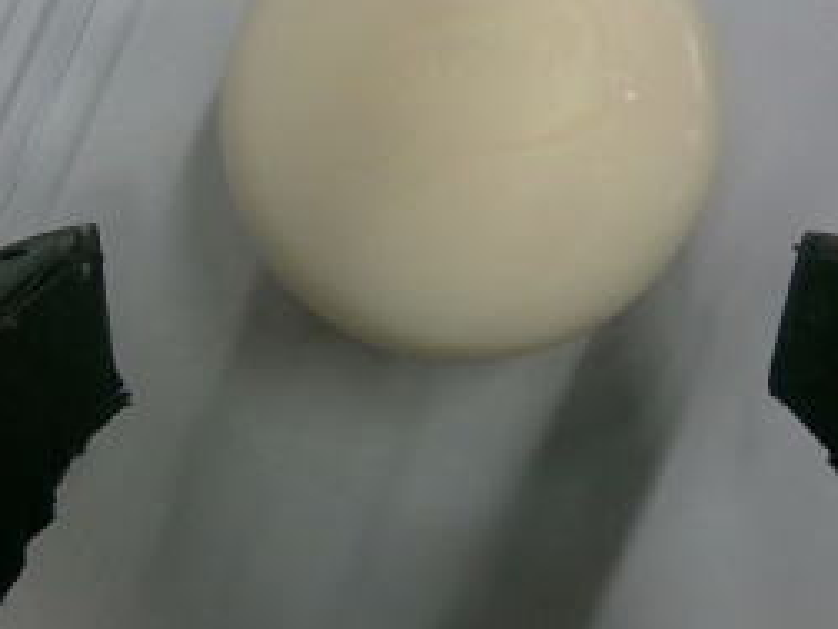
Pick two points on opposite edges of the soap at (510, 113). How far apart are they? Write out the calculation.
Actual size ≈ 6.1 cm
Edge pixels: (221, 113), (716, 113)
Size in pixels = 716 - 221 = 495 px
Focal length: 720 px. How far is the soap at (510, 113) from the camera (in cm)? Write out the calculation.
Distance from the camera = focal length · actual size / size in pixels = 720 · 6.1 / 495 = 8.9 cm
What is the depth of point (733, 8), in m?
0.124
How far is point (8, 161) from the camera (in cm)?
12.7
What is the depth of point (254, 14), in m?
0.092
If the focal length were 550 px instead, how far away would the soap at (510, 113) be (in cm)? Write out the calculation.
Distance from the camera = focal length · actual size / size in pixels = 550 · 6.1 / 495 = 6.8 cm
